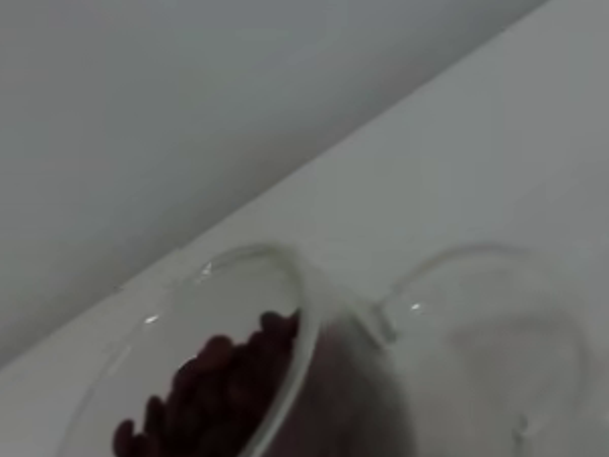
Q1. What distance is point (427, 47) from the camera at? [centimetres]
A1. 46.9cm

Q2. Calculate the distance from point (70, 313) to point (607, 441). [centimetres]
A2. 32.6cm

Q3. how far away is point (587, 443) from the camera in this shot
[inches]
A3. 11.4in

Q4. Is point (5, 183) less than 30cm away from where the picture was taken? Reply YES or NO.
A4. NO

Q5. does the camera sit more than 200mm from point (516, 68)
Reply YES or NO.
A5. YES

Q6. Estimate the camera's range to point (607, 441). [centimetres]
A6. 28.5cm

